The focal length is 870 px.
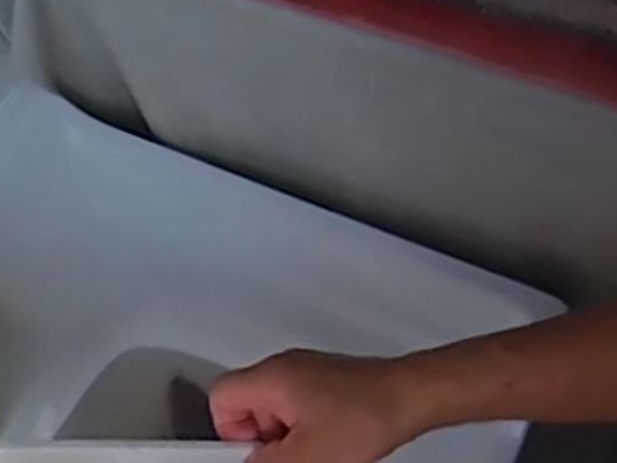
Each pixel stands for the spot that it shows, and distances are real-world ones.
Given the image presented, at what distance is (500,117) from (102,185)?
365 mm

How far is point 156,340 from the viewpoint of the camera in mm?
737

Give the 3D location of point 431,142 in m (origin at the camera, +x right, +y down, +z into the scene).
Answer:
(0.082, -0.060, 0.575)

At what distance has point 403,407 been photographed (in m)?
0.432

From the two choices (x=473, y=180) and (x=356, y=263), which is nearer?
(x=473, y=180)

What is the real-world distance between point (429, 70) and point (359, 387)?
0.198 meters

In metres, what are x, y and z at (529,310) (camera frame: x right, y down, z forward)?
(0.158, 0.057, 0.609)

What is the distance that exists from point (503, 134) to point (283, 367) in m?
0.199

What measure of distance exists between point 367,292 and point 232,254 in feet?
0.386

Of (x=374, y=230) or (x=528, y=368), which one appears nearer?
(x=528, y=368)

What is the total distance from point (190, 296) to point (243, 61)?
210mm

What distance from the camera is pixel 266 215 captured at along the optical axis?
688 millimetres

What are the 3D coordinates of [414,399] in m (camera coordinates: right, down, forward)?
(0.053, 0.083, 0.432)

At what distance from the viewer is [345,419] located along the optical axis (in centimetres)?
43.6

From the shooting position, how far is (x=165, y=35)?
0.632 metres

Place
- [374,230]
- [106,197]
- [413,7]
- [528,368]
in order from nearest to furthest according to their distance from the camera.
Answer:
1. [528,368]
2. [413,7]
3. [374,230]
4. [106,197]

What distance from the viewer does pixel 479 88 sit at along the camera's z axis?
507mm

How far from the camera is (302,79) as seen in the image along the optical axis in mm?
598

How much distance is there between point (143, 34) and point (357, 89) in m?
0.177

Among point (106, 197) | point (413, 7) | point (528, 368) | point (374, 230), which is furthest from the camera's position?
point (106, 197)

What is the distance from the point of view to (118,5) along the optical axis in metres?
0.629

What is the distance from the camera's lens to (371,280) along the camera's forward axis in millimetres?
658
